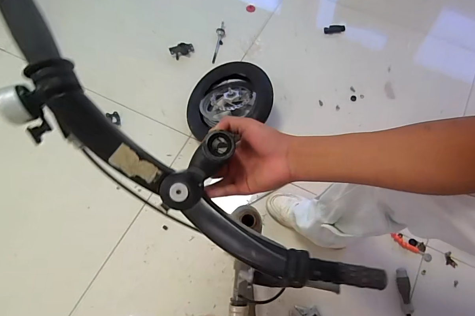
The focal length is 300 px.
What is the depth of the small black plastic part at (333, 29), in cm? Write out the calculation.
Edges: (323, 30), (345, 28)
Actual span ≈ 8.5 cm
Span in pixels = √((345 - 323)² + (30 - 28)²) = 22 px
Depth = focal length × actual span / span in pixels = 300 × 8.5 / 22 = 115.9 cm
